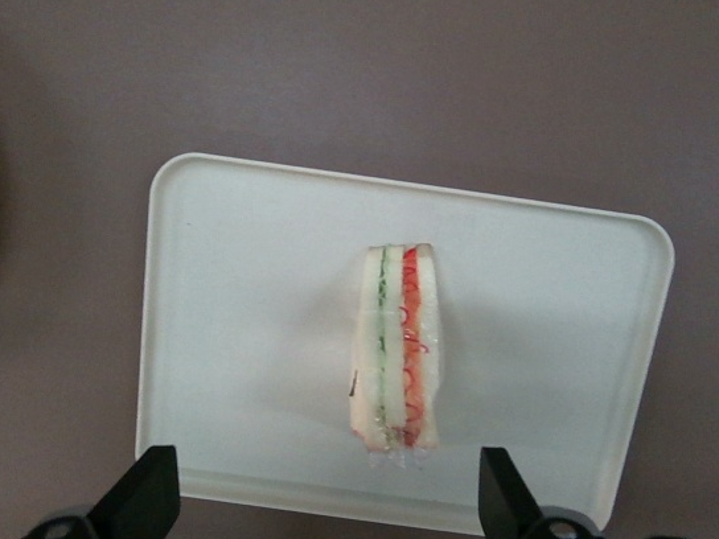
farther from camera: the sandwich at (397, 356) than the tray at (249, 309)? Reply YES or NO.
NO
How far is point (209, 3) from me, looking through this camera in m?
0.361 metres
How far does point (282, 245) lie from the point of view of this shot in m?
0.381 metres
